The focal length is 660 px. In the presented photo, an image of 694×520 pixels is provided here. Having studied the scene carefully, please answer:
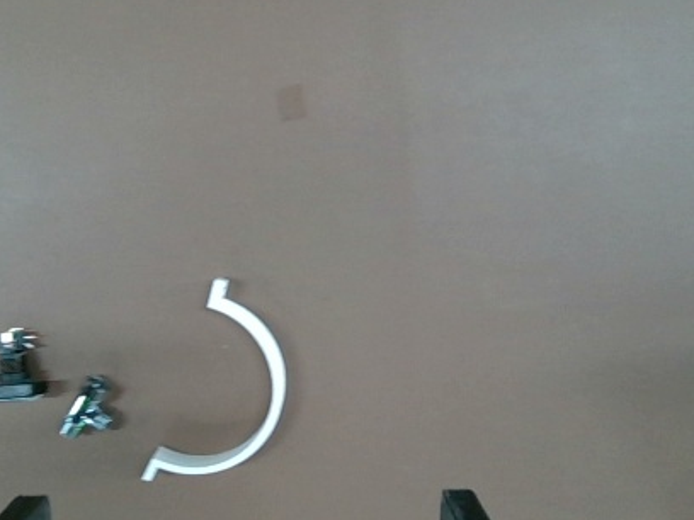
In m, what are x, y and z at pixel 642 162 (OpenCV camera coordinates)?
(0.251, -0.084, 0.585)

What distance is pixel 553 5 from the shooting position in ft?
1.877

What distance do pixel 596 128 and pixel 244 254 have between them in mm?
323

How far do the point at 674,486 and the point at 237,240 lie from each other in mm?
446

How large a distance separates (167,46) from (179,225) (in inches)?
6.20

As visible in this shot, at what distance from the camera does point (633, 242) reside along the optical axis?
590 mm

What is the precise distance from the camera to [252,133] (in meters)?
0.575

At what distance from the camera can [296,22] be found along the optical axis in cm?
56.8

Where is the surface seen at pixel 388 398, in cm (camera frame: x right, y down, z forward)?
(3.6, 12.4, 59.7)

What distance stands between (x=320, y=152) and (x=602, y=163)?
24.3 centimetres

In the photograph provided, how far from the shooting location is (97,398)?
0.584m

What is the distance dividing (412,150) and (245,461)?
318 mm

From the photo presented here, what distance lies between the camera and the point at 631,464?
1.987 feet

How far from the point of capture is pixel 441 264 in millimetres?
589

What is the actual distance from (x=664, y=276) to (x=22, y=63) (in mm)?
595

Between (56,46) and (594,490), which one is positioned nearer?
(56,46)

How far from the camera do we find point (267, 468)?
60.0 cm

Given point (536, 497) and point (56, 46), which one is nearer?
point (56, 46)

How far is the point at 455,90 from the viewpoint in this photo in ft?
1.890

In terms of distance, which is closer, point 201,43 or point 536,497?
point 201,43

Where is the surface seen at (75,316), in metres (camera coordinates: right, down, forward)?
(-0.249, 0.052, 0.585)
